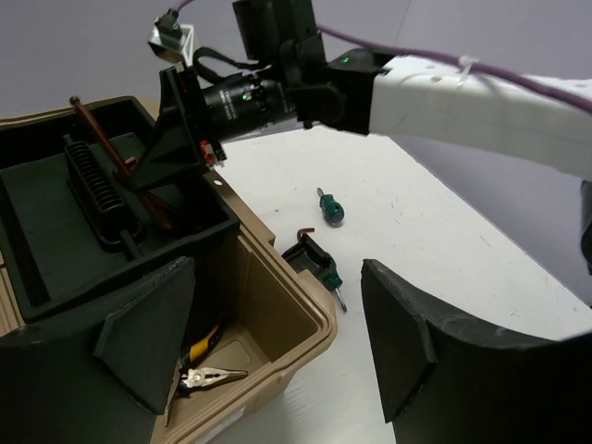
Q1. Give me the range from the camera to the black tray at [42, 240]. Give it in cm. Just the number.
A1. 38.4

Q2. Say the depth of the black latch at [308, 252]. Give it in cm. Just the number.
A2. 42.3

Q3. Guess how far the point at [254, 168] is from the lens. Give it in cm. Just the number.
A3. 72.6

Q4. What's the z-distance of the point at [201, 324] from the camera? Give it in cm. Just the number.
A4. 47.2

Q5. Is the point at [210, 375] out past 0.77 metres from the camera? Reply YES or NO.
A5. NO

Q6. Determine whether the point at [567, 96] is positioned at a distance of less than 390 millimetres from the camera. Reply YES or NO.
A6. YES

